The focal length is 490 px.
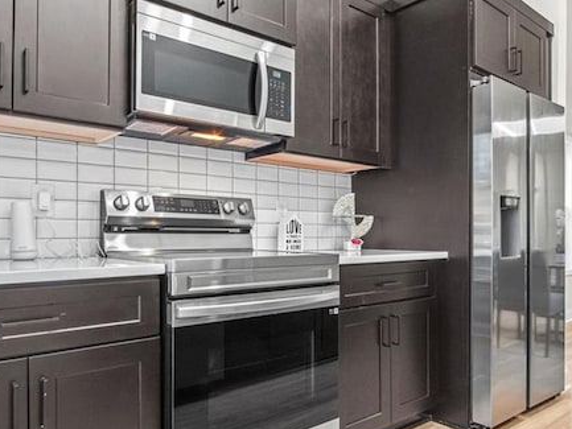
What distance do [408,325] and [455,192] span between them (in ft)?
2.38

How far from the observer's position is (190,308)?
1539 mm

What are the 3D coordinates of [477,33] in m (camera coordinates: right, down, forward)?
(0.96, -0.91, 2.56)

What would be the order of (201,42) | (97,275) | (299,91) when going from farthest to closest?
(299,91)
(201,42)
(97,275)

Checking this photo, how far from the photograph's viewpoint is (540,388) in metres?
2.81

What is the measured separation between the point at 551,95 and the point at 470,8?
108 cm

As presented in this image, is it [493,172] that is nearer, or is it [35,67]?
[35,67]

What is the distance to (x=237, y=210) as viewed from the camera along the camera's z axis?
237cm

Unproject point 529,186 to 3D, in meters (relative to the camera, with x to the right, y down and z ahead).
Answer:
(1.33, -0.15, 2.76)

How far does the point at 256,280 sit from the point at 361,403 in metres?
0.89

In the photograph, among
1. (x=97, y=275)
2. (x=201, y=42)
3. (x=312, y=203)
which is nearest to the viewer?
(x=97, y=275)

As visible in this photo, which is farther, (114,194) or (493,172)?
(493,172)

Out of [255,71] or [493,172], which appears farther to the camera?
[493,172]

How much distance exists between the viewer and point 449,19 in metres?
2.62

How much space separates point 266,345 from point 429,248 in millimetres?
1280

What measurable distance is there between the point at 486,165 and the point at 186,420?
6.10 feet

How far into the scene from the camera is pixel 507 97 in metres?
2.62

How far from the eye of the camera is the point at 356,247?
2.73 metres

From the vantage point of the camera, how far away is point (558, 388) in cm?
297

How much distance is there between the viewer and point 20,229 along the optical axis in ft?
5.64

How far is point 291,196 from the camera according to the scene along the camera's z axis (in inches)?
109

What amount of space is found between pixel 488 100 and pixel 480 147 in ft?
0.76

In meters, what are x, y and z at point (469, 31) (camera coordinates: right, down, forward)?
(0.92, -0.92, 2.55)
